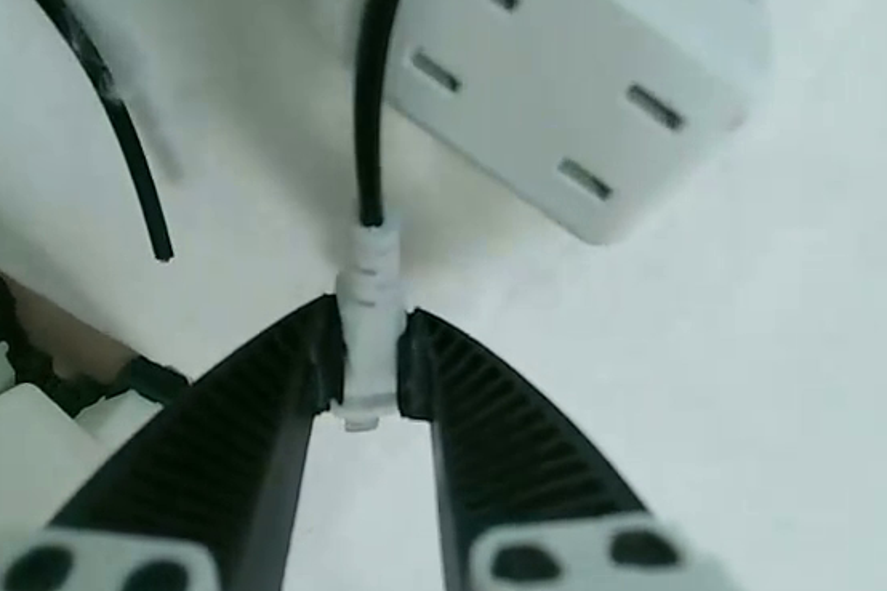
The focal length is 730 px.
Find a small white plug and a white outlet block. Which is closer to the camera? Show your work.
Small white plug: pixel (370, 311), depth ≈ 12.5 cm
White outlet block: pixel (596, 88), depth ≈ 8.3 cm
Depths: 8.3 < 12.5
Closer: white outlet block
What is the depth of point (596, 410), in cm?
14.1
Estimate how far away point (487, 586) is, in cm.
7.1
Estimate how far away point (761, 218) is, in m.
0.104
